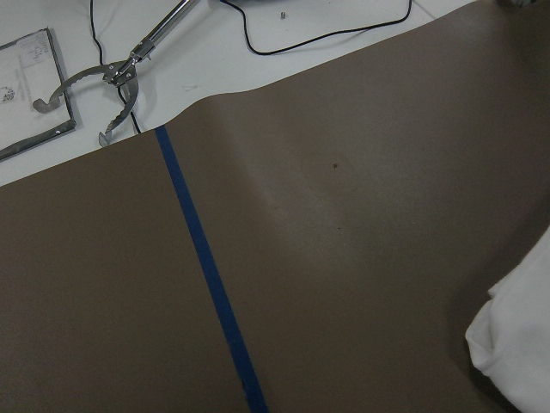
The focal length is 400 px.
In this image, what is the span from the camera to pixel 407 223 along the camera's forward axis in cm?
28.5

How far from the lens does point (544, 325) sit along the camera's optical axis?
23.7 cm

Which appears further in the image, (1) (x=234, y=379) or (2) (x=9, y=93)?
(2) (x=9, y=93)

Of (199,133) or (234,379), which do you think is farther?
(199,133)

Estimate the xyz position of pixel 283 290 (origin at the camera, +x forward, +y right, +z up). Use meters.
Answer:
(0.269, 0.005, -0.055)

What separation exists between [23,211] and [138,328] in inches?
6.09

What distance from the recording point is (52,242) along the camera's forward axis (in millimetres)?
311

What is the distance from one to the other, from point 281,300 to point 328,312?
3.2 cm

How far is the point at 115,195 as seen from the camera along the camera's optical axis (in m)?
0.329

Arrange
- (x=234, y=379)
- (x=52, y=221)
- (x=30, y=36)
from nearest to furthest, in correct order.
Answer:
1. (x=234, y=379)
2. (x=52, y=221)
3. (x=30, y=36)

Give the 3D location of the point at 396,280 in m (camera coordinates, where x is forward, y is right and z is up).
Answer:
(0.264, 0.080, -0.048)

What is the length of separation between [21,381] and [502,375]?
295 mm

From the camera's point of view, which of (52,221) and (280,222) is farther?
(52,221)

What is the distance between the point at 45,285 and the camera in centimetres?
29.2

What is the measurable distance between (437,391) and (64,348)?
0.774ft

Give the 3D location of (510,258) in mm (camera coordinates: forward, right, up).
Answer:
(263, 155, -33)

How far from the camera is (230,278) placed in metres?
0.278

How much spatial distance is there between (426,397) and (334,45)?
1.571 feet

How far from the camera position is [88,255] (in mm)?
301

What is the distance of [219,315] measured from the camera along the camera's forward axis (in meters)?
0.265

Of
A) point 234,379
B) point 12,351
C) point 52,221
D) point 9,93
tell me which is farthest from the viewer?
point 9,93

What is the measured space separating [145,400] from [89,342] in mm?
57

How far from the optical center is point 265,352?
249mm
